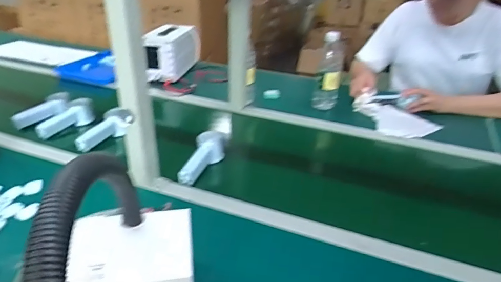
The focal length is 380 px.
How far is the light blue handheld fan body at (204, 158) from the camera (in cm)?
83.5
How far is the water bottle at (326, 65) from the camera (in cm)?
111.1
